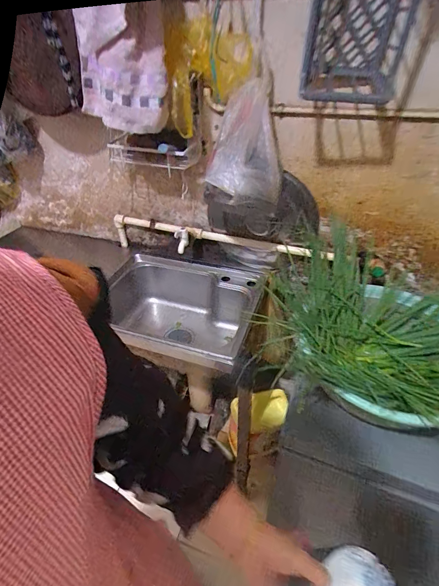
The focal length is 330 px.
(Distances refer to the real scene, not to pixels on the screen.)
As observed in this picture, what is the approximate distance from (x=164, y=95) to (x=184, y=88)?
43 mm

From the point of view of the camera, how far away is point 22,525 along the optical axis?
0.166m

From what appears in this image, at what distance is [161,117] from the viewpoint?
2.267 feet

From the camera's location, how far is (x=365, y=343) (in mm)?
771

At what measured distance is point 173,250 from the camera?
113.0 centimetres

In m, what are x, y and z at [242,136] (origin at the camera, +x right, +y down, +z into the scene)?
(0.054, -0.367, 0.774)

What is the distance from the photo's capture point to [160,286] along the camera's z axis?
1180 millimetres

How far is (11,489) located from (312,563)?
0.412 metres

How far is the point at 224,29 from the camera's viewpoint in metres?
0.604

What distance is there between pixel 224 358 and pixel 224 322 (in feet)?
1.007

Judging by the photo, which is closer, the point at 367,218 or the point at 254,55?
the point at 254,55

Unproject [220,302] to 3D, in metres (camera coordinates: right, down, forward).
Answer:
(0.004, 0.033, 1.118)

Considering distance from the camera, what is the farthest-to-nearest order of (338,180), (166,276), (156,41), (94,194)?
(166,276) > (94,194) > (338,180) > (156,41)

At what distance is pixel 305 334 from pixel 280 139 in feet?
1.643

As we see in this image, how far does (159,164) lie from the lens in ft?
2.632

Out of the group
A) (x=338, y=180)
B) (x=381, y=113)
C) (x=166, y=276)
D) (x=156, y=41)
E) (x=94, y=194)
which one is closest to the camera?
(x=156, y=41)

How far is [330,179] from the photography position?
890 mm

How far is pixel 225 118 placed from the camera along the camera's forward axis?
0.738 metres

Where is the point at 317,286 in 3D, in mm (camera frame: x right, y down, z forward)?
(227, -15, 762)

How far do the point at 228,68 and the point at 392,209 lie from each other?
0.556m

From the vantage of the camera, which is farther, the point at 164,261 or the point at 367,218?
the point at 164,261

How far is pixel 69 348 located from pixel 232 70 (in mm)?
671

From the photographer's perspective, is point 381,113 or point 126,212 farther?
point 126,212
